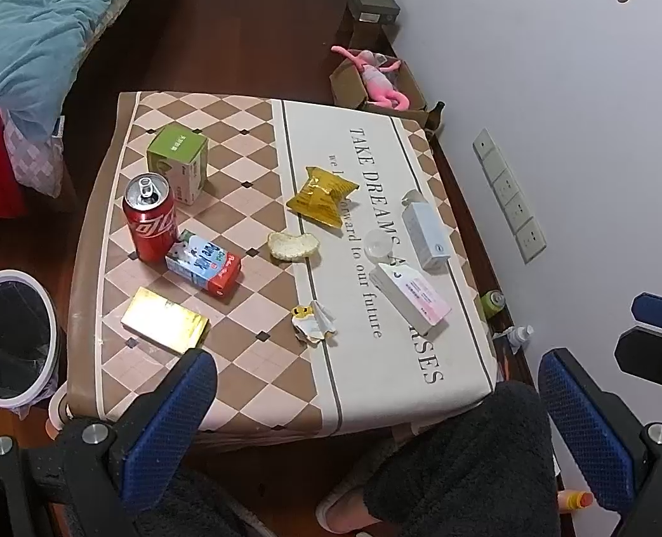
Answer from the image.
Seen from the camera, the yellow snack bag near (321, 193) lies at a depth of 54 cm.
The z-distance from the camera to the green box near (178, 155) is 46 cm.
The pink-white box near (410, 297) lies at a distance from the crumpled wrapper near (313, 320) of about 13 cm.
Seen from the camera, the pink-white box near (410, 297) lies at a depth of 51 cm.
Of the pink toy near (380, 85) and the low table near (437, 364), the one sitting further away is the pink toy.
The distance between the lens and the white box near (424, 233) is 57 cm.
The range from the camera to the crumpled wrapper near (313, 320) is 49 cm.
